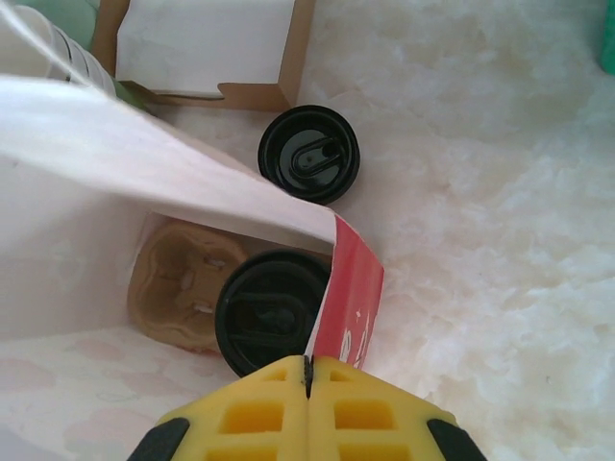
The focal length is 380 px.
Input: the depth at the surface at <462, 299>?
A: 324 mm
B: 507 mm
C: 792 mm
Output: A
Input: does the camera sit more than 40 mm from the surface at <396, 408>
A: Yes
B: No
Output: A
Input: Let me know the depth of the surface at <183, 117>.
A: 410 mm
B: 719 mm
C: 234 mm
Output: A
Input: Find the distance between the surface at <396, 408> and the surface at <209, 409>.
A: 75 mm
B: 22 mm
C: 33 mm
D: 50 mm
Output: C
